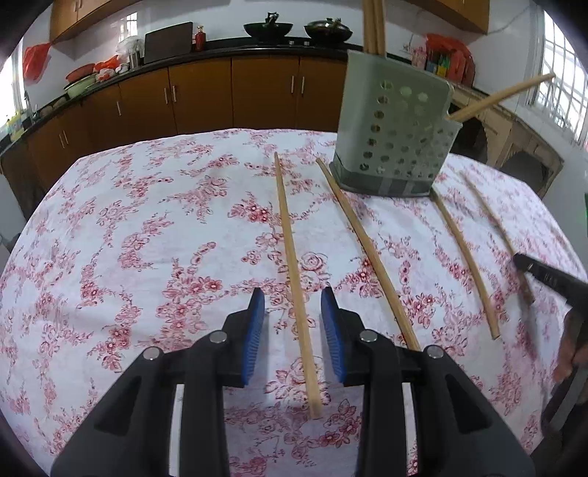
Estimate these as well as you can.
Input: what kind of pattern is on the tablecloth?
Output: it has a reddish floral print with vines on a white background.
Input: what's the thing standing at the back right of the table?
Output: it's a grey-green utensil holder with some wooden sticks poking out of the top.
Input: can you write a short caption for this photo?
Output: a robot gripper reaches over a kitchen table with thin wooden sticks scattered across it.
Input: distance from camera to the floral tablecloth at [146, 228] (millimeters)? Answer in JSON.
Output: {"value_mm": 179}
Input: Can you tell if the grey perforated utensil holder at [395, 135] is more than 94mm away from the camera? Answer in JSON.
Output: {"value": true}
